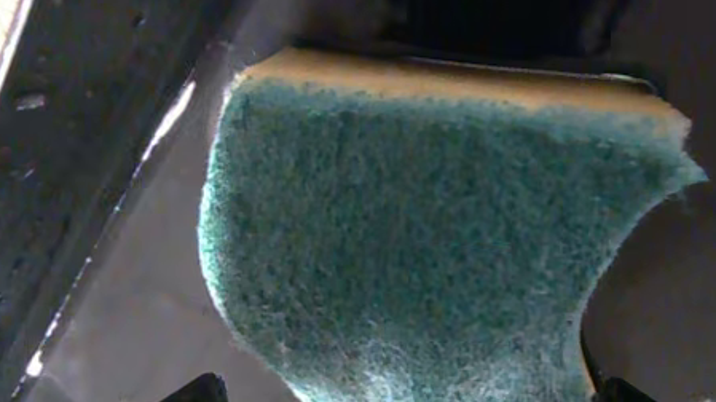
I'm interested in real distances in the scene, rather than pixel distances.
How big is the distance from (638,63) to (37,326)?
5.73 inches

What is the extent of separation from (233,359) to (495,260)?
85mm

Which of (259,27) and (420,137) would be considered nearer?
(420,137)

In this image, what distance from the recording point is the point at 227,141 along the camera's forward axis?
0.07 m

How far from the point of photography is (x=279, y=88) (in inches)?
2.83

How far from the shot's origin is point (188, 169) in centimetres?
11.4

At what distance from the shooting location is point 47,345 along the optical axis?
0.460ft

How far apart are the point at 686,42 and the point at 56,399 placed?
0.577ft

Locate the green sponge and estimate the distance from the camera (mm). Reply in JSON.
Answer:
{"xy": [423, 252], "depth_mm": 76}

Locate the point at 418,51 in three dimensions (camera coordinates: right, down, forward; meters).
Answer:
(0.011, -0.027, 0.095)

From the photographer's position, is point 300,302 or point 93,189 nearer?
point 300,302

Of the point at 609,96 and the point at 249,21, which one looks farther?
the point at 249,21

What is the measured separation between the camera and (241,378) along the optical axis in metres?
0.14

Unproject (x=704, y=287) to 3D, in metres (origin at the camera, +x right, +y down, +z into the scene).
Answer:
(0.074, 0.019, 0.103)

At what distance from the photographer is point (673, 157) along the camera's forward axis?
65 millimetres

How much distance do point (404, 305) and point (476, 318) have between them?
11mm

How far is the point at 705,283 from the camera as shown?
0.335ft

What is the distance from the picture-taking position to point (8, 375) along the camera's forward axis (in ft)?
0.45
